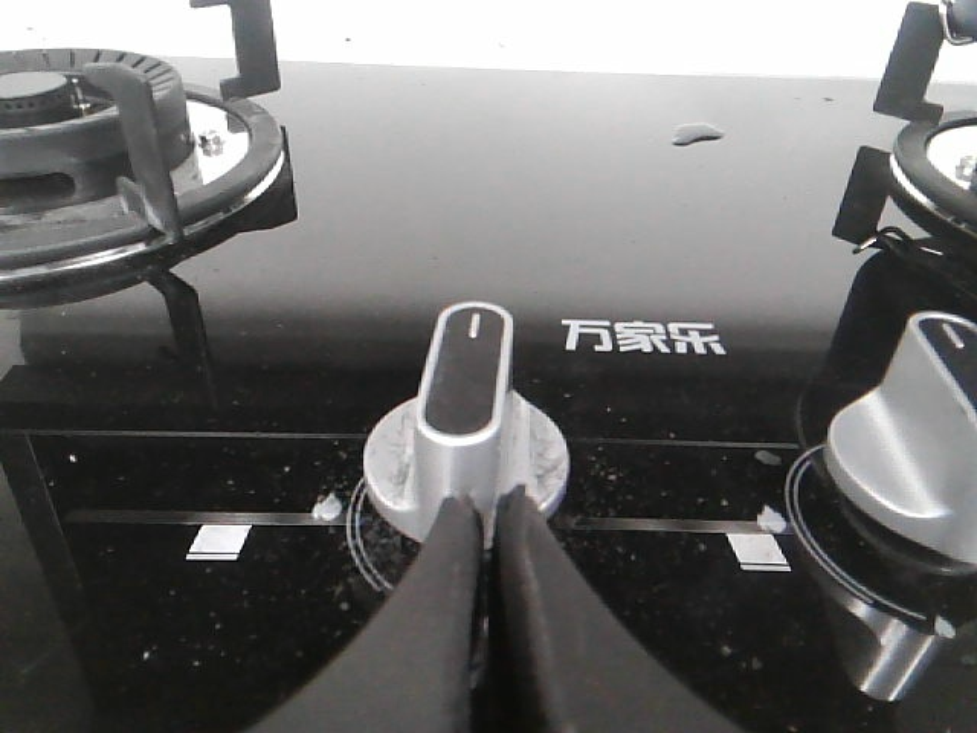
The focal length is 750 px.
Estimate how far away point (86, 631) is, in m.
0.14
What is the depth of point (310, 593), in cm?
14.8
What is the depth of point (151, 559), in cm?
15.6
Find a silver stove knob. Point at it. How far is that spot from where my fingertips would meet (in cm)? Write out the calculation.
Where the fingertips would meet: at (486, 550), depth: about 11.6 cm
Silver stove knob: at (466, 439), depth: about 12.3 cm
Ahead = object depth - fingertip depth = 12.3 - 11.6 = 0.7 cm
Right of the fingertips: about -0.3 cm
Down from the fingertips: about -1.6 cm
Distance = sqrt(ahead^2 + right^2 + down^2) = sqrt(0.7^2 + (-0.3)^2 + (-1.6)^2) = 1.8 cm
